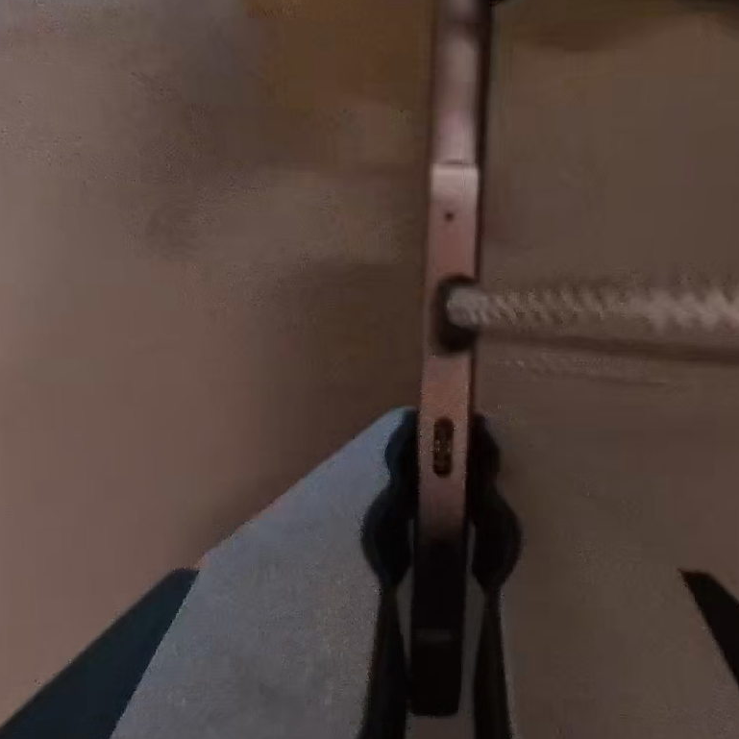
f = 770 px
the thin grey hub at (455, 210) to the empty port at (440, 448) straight line - 32 millimeters
the empty port at (440, 448) depth from viewpoint - 108 millimeters
the thin grey hub at (455, 210) range from camera - 107 millimeters
distant one of point (44, 422), point (663, 663) - point (44, 422)
point (298, 36) depth from viewpoint - 259 millimeters
range to point (317, 74) - 250 millimeters
Euclidean point (663, 663)–point (317, 74) - 214 millimeters
